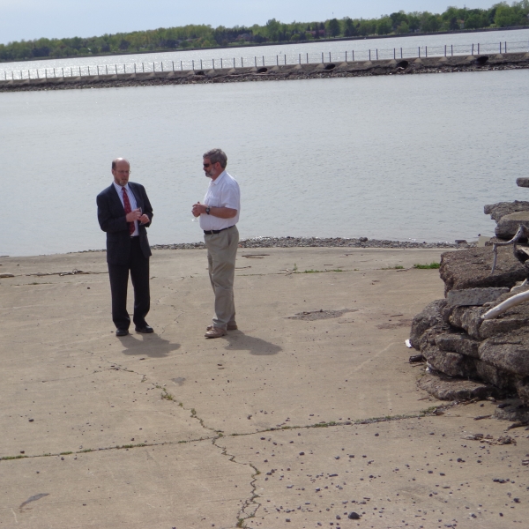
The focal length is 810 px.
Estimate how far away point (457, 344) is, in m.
6.115
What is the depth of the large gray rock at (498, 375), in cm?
571.1
